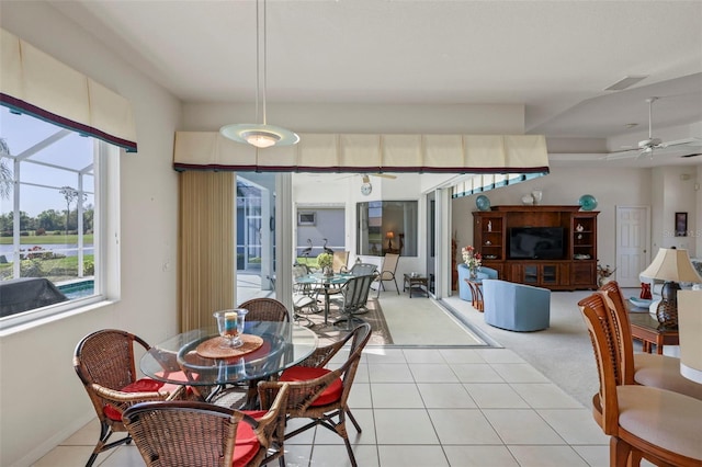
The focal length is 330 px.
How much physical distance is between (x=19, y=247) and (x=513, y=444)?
11.1 ft

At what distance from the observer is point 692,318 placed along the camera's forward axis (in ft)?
4.71

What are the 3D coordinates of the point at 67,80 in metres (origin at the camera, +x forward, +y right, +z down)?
(2.11, -1.80, -0.97)

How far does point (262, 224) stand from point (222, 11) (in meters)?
2.30

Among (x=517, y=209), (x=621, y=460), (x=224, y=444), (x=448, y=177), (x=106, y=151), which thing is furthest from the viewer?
(x=517, y=209)

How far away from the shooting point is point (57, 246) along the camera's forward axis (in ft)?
7.63

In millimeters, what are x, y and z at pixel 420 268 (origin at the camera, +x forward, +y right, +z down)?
(7641, 1597, 792)

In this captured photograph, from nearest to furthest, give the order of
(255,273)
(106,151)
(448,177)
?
(106,151)
(255,273)
(448,177)

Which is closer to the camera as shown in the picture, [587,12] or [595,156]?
[587,12]

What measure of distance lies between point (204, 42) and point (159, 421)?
2498 millimetres

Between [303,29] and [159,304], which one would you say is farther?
[159,304]

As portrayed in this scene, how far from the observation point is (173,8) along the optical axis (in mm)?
2109

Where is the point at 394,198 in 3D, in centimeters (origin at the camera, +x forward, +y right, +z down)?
(766, 100, -79)

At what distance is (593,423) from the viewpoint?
242cm

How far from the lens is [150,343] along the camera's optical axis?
3086 mm

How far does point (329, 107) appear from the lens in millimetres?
3682

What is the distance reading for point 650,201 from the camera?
7.91 metres

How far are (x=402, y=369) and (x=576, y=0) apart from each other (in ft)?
10.6

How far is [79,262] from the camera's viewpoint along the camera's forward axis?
8.23 ft

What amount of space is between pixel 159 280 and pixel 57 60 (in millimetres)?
1932

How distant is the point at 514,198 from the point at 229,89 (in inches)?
268

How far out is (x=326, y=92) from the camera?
134 inches

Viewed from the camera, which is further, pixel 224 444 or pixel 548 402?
pixel 548 402
